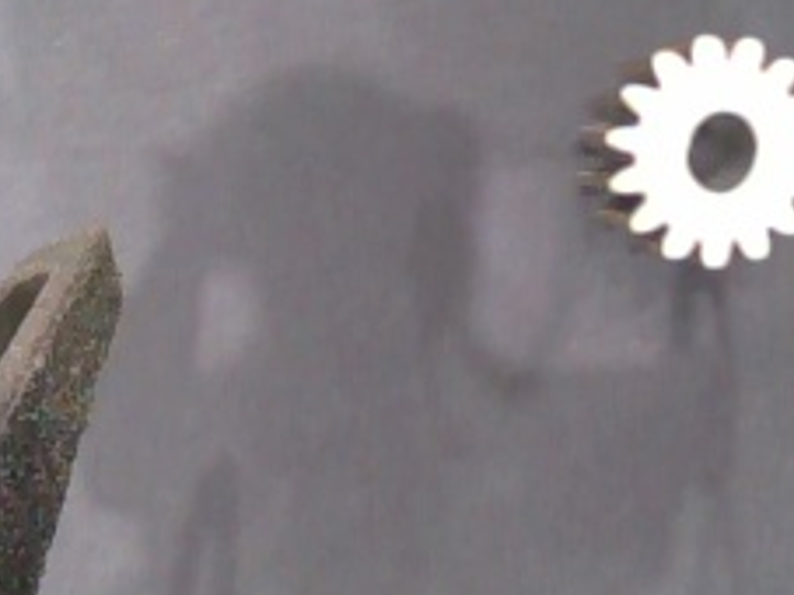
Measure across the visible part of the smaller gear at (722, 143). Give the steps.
Physical size ≈ 4.1 cm
Endpoints: (661, 236), (777, 62)
Size in the image = √((777 − 661)² + (236 − 62)²) = 209 px
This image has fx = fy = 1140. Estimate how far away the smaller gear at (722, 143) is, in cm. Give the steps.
Distance = focal length × physical size / size in the image = 1140 × 4.1 / 209 = 22.4 cm
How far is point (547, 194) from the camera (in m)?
0.226
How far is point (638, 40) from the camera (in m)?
0.225
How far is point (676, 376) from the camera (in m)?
0.236
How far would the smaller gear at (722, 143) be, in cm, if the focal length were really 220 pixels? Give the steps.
Distance = focal length × physical size / size in the image = 220 × 4.1 / 209 = 4.3 cm
